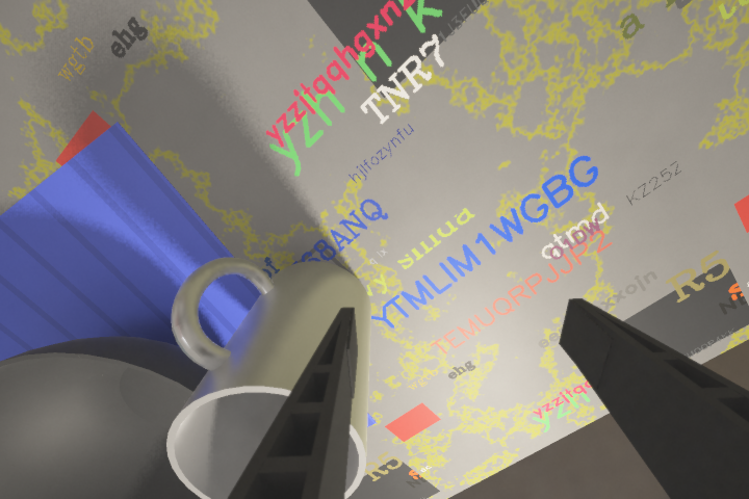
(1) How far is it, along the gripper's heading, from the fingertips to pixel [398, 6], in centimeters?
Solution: It's 12.1 centimeters.
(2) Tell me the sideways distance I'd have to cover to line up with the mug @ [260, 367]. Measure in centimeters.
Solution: Roughly 7.3 centimeters left.
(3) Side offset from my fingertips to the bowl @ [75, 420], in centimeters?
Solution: Approximately 26.9 centimeters left.
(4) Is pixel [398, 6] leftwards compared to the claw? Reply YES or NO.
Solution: YES
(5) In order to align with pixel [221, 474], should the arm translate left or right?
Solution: It's left for pixel [221, 474].
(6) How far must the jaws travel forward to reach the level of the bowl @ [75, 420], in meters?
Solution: About 0.097 meters along the axis.
